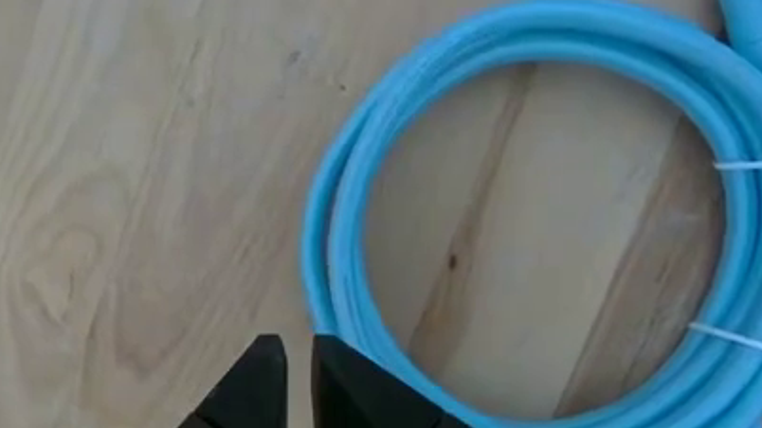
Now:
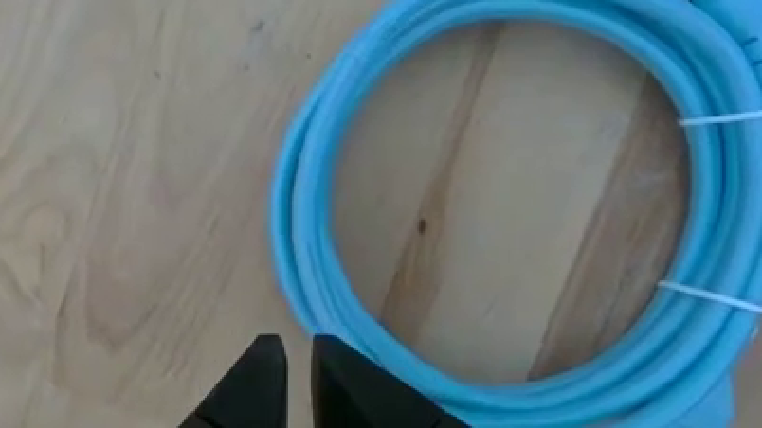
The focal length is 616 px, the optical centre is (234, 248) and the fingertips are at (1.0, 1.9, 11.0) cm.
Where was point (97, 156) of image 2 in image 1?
[130, 180]
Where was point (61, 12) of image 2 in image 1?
[98, 36]
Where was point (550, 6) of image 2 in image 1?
[589, 49]
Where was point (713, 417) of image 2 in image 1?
out of view
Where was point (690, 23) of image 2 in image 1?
[729, 68]
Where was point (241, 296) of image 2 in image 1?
[270, 323]
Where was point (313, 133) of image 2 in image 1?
[350, 168]
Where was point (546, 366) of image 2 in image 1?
[572, 404]
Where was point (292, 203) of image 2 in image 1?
[328, 233]
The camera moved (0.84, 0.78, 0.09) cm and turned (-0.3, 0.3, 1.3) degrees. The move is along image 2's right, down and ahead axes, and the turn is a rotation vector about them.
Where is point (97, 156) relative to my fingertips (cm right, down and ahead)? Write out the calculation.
Match in image 1: (130, 180)
Lens distortion: small
With the camera's turn undone = (130, 180) rotated by (0.3, -0.3, -1.3) degrees = (125, 179)
Parallax in x = 125 - 97 = 28 px
Pixels from centre = 125 - 234 = -109 px
Depth = (focal length * move right - pixels from centre * move ahead) / parallax = (616 * 0.84 - (-109) * 0.09) / 28 = (517.44 - (-9.81)) / 28 = 527.25 / 28 = 18.8 cm
Right of the camera = (x - centre x) * depth / focal length = (97 - 234) * 18.8 / 616 = -4.2 cm
Down from the camera = (y - centre y) * depth / focal length = (156 - 248) * 18.8 / 616 = -2.8 cm
From the fingertips = (right, down, depth) - fingertips = (-4.2, -2.8, 18.8) - (1.0, 1.9, 11.0) = (-5.2, -4.7, 7.8) cm
Would the fingertips close on that exact spot? no
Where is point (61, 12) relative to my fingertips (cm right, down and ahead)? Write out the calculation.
Match in image 1: (98, 36)
Lens distortion: small
With the camera's turn undone = (98, 36) rotated by (0.3, -0.3, -1.3) degrees = (90, 35)
Parallax in x = 90 - 61 = 29 px
Pixels from centre = 90 - 234 = -144 px
Depth = (focal length * move right - pixels from centre * move ahead) / parallax = (616 * 0.84 - (-144) * 0.09) / 29 = (517.44 - (-12.96)) / 29 = 530.4 / 29 = 18.3 cm
Right of the camera = (x - centre x) * depth / focal length = (61 - 234) * 18.3 / 616 = -5.1 cm
Down from the camera = (y - centre y) * depth / focal length = (12 - 248) * 18.3 / 616 = -7.0 cm
From the fingertips = (right, down, depth) - fingertips = (-5.1, -7.0, 18.3) - (1.0, 1.9, 11.0) = (-6.1, -8.9, 7.3) cm
Would the fingertips close on that exact spot? no
